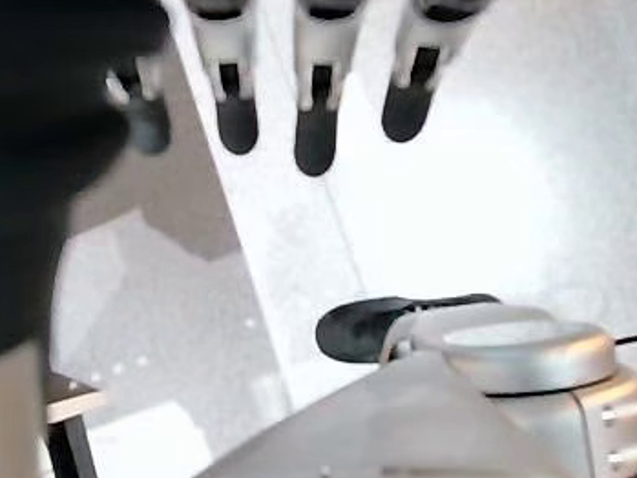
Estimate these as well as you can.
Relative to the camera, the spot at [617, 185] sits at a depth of 60.9 cm.
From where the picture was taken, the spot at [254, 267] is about 66.2 cm away.
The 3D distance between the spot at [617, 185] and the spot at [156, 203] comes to 49.0 cm.
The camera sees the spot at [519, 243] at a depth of 61.6 cm.
